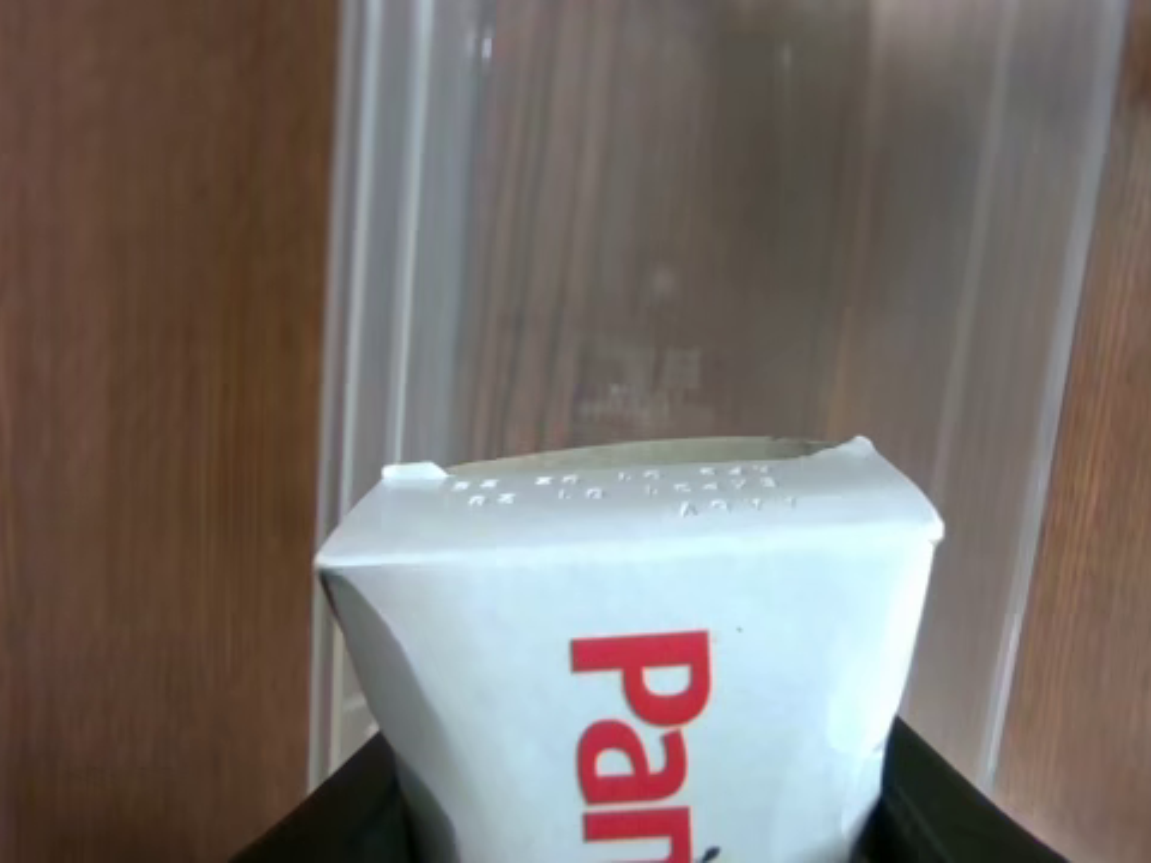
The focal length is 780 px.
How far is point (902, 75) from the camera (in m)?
0.233
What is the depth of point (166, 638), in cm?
23.0
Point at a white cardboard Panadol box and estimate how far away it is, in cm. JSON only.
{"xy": [631, 610], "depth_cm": 6.4}
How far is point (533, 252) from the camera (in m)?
0.228
